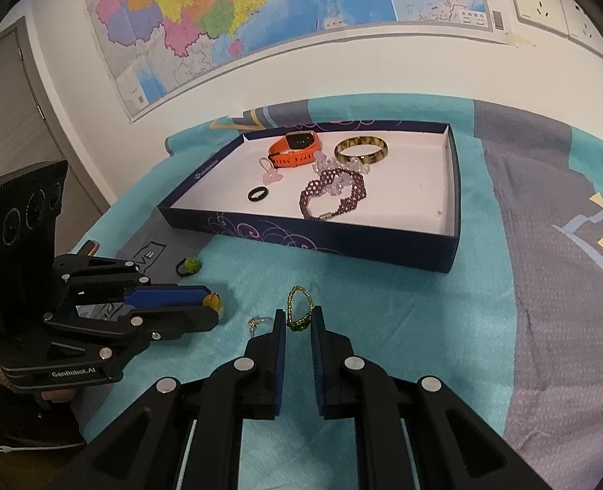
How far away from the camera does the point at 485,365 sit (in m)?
0.09

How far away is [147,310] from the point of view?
11.9 centimetres

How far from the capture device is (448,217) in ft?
0.55

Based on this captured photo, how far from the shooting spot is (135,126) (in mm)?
618

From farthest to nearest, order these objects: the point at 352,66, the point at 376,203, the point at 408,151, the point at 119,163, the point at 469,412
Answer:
1. the point at 119,163
2. the point at 352,66
3. the point at 408,151
4. the point at 376,203
5. the point at 469,412

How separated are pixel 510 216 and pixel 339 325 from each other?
0.541 ft

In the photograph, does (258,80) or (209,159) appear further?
(258,80)

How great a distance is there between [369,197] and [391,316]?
0.11 metres

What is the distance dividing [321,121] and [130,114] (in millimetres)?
650

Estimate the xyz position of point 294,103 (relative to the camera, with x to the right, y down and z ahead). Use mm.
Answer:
(-11, -239, 375)

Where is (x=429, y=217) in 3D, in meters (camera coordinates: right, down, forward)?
(0.099, -0.022, 0.175)

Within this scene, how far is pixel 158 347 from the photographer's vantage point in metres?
0.16

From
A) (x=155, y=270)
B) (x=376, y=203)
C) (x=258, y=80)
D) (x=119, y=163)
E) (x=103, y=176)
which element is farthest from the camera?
(x=103, y=176)

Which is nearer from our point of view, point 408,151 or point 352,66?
point 408,151

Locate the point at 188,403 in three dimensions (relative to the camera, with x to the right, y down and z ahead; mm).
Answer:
(-36, 51, 62)

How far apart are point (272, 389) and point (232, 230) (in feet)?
0.54

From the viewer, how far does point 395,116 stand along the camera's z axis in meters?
0.31

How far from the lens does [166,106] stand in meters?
0.51

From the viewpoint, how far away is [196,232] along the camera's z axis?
0.823ft

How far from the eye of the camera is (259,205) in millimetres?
247

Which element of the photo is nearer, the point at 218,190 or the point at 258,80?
the point at 218,190

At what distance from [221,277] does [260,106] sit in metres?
0.37

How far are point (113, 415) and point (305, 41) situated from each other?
502 mm
